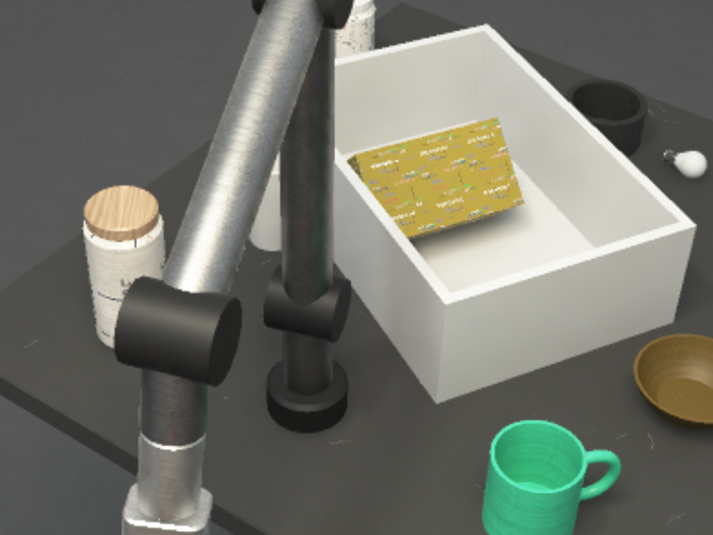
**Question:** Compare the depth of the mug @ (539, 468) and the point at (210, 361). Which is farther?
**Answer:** the mug @ (539, 468)

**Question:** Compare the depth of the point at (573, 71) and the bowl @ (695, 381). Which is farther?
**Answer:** the point at (573, 71)

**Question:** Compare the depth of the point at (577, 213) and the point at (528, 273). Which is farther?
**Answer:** the point at (577, 213)

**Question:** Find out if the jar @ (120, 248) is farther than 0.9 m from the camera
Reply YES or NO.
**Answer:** YES

